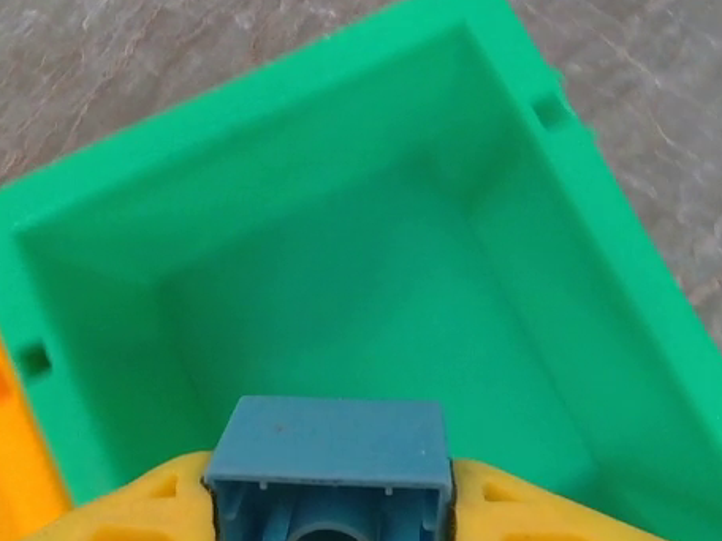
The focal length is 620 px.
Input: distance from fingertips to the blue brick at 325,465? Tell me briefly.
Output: From the fingertips, the distance to the blue brick at 325,465 comes to 2 centimeters.
